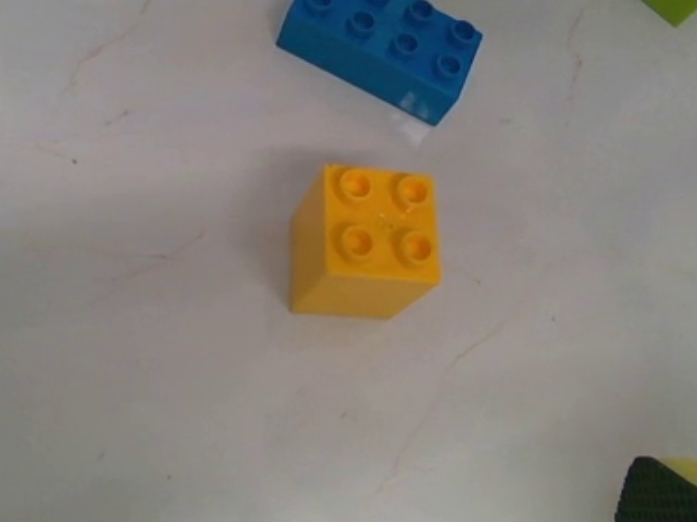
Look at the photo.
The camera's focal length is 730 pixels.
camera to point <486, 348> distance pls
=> 234mm
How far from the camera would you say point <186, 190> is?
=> 220mm
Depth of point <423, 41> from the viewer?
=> 245mm
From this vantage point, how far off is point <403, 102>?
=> 251mm
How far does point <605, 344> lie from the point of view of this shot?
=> 249mm
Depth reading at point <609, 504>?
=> 230mm
